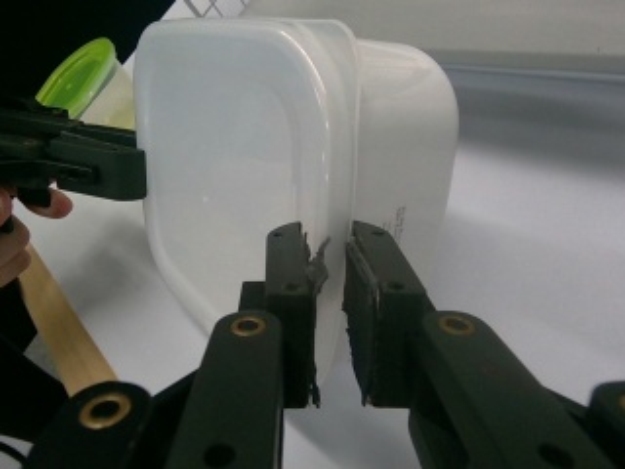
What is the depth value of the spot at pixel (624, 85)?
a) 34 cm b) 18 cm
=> b
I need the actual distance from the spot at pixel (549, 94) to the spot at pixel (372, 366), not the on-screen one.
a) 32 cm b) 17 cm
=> b
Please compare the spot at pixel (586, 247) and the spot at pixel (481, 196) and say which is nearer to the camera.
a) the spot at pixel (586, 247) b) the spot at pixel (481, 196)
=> a
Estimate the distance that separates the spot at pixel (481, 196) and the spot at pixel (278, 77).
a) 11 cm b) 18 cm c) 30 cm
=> a
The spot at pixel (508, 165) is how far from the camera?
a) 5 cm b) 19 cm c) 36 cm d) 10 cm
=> b
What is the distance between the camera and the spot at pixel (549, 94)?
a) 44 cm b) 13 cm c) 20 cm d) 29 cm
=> c
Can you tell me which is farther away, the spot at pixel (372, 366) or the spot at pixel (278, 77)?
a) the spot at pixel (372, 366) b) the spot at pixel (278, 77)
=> b
